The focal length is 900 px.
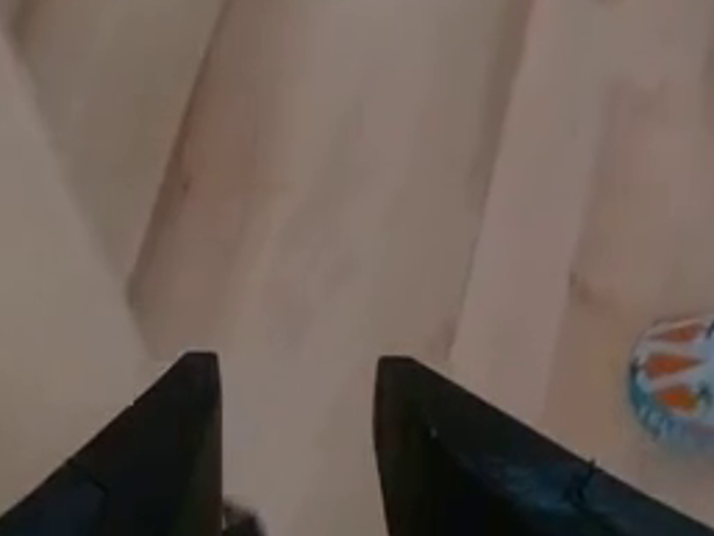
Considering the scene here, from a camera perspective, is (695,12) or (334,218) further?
(695,12)

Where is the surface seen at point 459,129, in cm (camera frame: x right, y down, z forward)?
(4.5, -6.3, 41.5)

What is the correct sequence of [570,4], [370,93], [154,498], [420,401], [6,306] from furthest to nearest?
[570,4]
[370,93]
[6,306]
[420,401]
[154,498]

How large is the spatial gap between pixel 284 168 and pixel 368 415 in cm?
11.0

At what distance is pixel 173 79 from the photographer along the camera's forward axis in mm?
373

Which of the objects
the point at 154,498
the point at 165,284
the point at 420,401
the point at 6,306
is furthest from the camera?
the point at 165,284

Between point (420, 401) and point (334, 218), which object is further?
point (334, 218)

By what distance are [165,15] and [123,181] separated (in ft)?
0.25

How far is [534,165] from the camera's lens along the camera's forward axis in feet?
1.40

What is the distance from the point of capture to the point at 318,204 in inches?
15.23

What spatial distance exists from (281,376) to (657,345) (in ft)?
0.55

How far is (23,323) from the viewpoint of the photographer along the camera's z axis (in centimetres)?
20.1

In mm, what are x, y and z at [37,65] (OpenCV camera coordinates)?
(-131, -84, 354)

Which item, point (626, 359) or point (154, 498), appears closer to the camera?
point (154, 498)

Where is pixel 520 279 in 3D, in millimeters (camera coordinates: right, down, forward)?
(71, 5, 414)

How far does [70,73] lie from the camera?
359 mm

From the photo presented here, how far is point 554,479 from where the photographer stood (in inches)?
2.98

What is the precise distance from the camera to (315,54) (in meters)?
0.40

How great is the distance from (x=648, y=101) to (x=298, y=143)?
0.18 metres

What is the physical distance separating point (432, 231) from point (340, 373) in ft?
0.25

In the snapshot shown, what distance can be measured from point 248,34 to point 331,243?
9.8 centimetres

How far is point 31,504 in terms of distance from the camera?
65mm

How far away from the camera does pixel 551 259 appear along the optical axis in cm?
42.1
